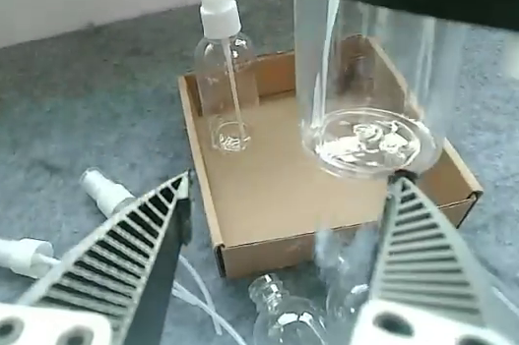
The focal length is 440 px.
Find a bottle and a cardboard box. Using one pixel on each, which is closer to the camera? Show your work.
Bottle: at (225, 54), depth ≈ 27.7 cm
Cardboard box: at (268, 195), depth ≈ 30.8 cm
Depths: 27.7 < 30.8
Answer: bottle
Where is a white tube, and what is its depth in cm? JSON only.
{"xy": [180, 291], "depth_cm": 26.6}
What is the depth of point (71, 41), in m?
0.470
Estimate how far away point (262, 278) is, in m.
0.246
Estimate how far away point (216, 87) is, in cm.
29.4
